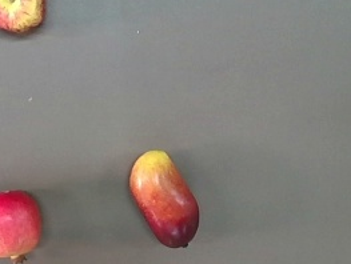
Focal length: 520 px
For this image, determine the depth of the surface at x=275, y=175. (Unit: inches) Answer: Roughly 26.2 inches from the viewpoint.
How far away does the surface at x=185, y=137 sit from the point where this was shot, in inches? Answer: The depth is 25.0 inches.
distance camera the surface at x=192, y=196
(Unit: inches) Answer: Looks like 24.0 inches.
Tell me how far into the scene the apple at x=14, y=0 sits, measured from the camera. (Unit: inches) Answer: The apple at x=14, y=0 sits about 20.5 inches away.
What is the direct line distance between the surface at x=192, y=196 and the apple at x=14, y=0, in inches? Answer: I get 11.6 inches.
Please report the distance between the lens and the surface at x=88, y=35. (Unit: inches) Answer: About 23.4 inches.
